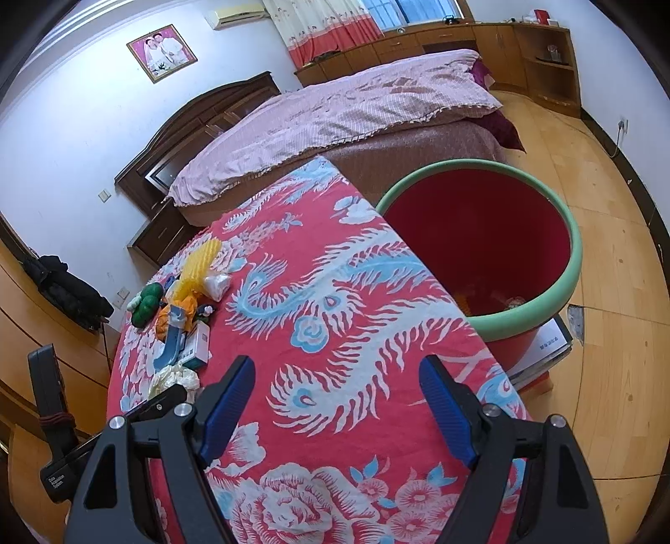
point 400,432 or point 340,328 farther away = point 340,328
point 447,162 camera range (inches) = 11.2
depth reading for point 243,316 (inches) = 9.9
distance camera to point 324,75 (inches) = 93.5
